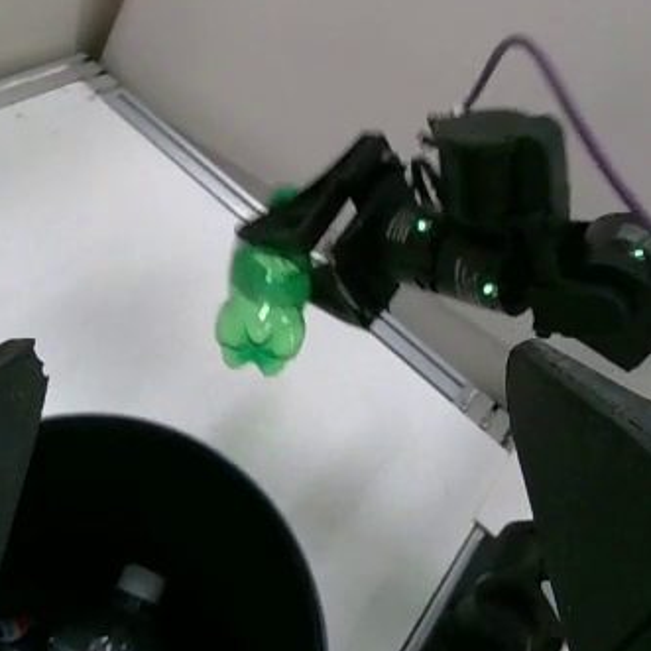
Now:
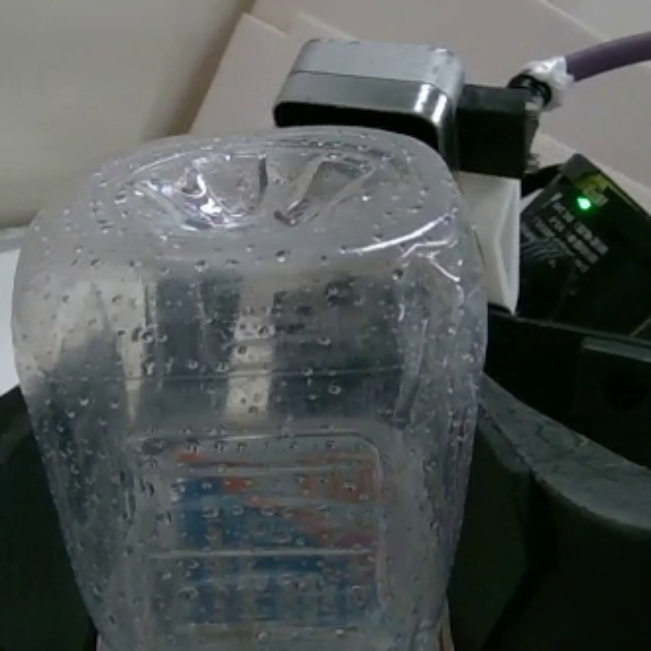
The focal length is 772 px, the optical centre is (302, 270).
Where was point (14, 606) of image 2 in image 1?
on the gripper
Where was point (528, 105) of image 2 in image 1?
moved
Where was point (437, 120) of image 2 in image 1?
moved
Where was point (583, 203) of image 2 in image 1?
moved
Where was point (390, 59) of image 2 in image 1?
moved
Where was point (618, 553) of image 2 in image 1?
on the gripper
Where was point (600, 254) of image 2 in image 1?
moved
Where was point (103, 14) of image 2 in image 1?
out of view
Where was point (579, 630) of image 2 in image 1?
on the gripper
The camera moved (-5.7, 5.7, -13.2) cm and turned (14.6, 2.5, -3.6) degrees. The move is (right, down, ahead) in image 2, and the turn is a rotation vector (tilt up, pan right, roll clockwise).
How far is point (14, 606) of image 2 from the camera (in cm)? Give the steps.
Same point in image 1: it moves with the camera, so can't triangulate
Estimated depth ≈ 8.7 cm
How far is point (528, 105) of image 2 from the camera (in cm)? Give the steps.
Same point in image 1: it moved, so can't triangulate
Estimated depth ≈ 19.1 cm
